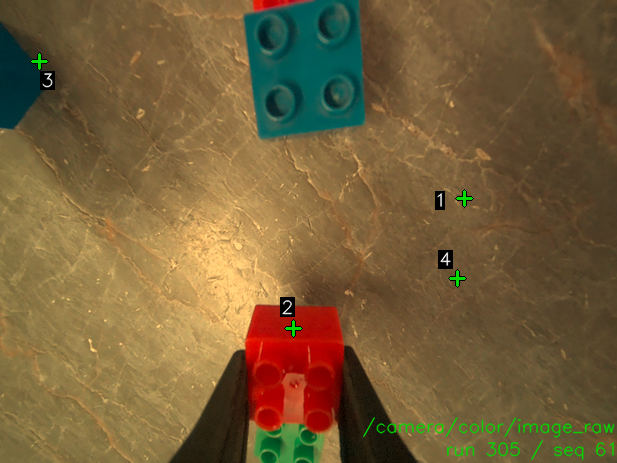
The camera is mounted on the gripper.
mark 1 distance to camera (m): 0.117
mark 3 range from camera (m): 0.108
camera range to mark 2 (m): 0.089
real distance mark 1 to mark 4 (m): 0.034
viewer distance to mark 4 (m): 0.125
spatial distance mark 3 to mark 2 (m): 0.158
